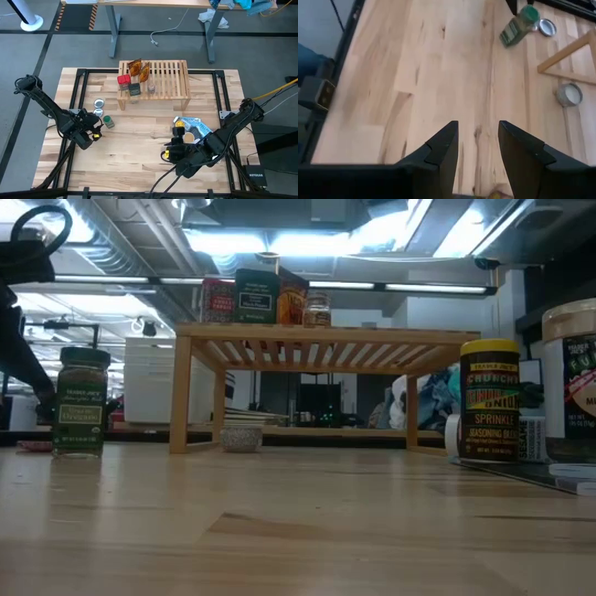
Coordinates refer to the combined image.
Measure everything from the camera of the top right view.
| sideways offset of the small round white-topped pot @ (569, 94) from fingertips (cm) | right by 26.2 |
